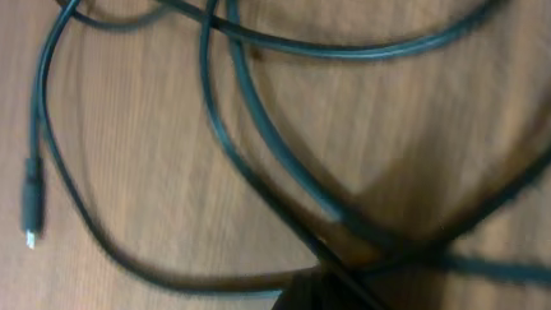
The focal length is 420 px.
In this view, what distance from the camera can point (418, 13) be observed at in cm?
8.5

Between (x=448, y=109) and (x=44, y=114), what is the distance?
0.18 meters

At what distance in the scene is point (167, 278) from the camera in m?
0.14

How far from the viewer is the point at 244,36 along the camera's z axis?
11.4 centimetres

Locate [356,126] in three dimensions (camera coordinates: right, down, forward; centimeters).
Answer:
(1.9, -0.7, 9.4)

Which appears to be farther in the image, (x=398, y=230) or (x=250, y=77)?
(x=250, y=77)

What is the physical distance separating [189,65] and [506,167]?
0.10 m

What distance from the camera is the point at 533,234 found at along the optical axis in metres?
0.07

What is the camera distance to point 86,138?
17.3cm

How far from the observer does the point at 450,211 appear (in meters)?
0.08

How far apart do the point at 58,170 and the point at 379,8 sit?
0.517 ft

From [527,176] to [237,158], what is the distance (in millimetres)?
73

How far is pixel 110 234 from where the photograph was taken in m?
0.16

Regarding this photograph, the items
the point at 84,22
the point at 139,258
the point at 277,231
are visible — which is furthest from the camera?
the point at 84,22

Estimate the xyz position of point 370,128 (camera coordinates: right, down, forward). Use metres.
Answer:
(0.022, -0.006, 0.092)

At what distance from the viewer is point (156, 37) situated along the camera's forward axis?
0.477 ft

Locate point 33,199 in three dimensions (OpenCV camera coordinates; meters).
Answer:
(-0.109, 0.020, 0.200)

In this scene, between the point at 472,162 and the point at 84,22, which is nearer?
the point at 472,162

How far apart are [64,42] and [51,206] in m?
0.07

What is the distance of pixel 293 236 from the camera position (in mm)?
104

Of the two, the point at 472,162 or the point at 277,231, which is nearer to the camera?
the point at 472,162

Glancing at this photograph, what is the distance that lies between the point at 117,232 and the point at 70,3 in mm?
101

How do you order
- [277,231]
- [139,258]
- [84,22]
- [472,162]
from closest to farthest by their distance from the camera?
[472,162]
[277,231]
[139,258]
[84,22]
